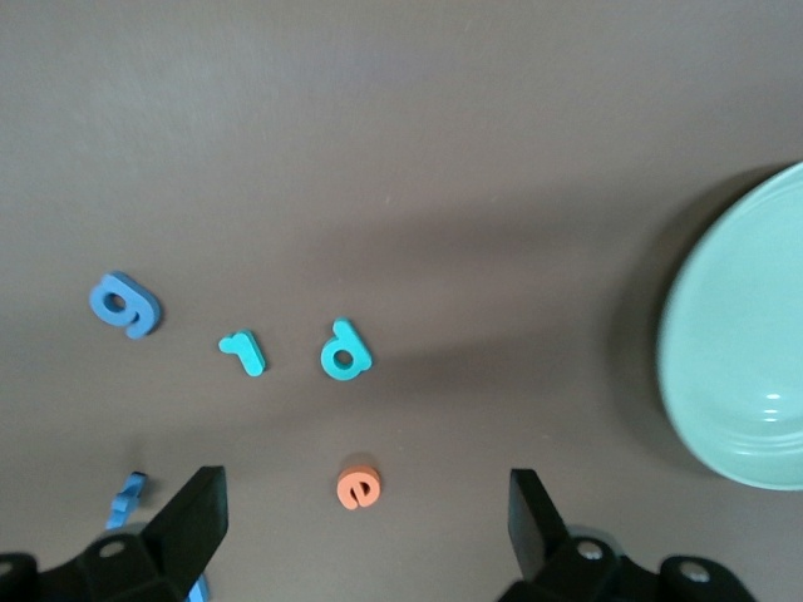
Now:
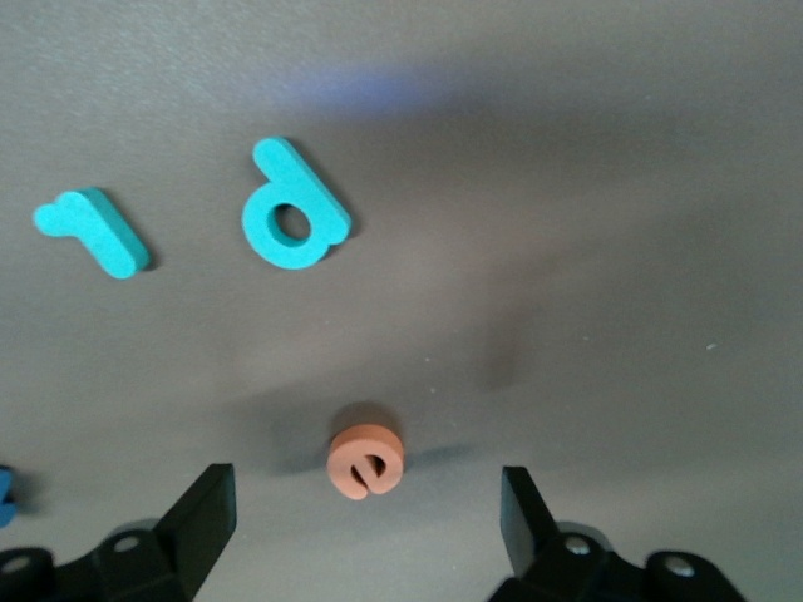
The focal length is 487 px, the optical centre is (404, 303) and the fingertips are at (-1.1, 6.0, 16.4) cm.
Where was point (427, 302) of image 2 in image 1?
[404, 401]
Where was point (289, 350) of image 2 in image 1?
[328, 420]
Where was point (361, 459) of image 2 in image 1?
[356, 484]
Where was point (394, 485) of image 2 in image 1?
[374, 501]
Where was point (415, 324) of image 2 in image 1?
[396, 411]
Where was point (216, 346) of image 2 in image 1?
[290, 415]
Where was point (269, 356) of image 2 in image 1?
[316, 423]
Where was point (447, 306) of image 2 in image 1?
[414, 404]
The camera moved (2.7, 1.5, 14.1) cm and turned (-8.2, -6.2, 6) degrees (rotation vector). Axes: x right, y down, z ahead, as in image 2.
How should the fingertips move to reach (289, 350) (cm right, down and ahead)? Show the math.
In image 1: (328, 420)
Lens distortion: small
Without the rotation = (328, 420) rotated by (8.2, 6.2, -6) degrees = (391, 352)
Parallax in x = 391 - 289 = 102 px
Pixels from centre = 391 - 404 = -13 px
Depth = (focal length * move right - pixels from centre * move ahead) / parallax = (487 * 2.7 - (-13) * 14.1) / 102 = (1314.9 - (-183.3)) / 102 = 1498.2 / 102 = 14.7 cm
Right of the camera = (x - centre x) * depth / focal length = (289 - 404) * 14.7 / 487 = -3.5 cm
Down from the camera = (y - centre y) * depth / focal length = (350 - 303) * 14.7 / 487 = 1.4 cm
Offset = (right, down, depth) - fingertips = (-3.5, 1.4, 14.7) - (-1.1, 6.0, 16.4) = (-2.4, -4.6, -1.7) cm
If I closed now, would that point be between the fingertips? no
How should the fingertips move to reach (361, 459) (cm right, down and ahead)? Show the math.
In image 1: (356, 484)
Lens distortion: small
Without the rotation = (356, 484) rotated by (8.2, 6.2, -6) degrees = (424, 409)
Parallax in x = 424 - 361 = 63 px
Pixels from centre = 424 - 404 = 20 px
Depth = (focal length * move right - pixels from centre * move ahead) / parallax = (487 * 2.7 - 20 * 14.1) / 63 = (1314.9 - 282) / 63 = 1032.9 / 63 = 16.4 cm
Right of the camera = (x - centre x) * depth / focal length = (361 - 404) * 16.4 / 487 = -1.4 cm
Down from the camera = (y - centre y) * depth / focal length = (459 - 303) * 16.4 / 487 = 5.3 cm
Offset = (right, down, depth) - fingertips = (-1.4, 5.3, 16.4) - (-1.1, 6.0, 16.4) = (-0.3, -0.7, 0.0) cm
If I closed now, would that point be between the fingertips? yes
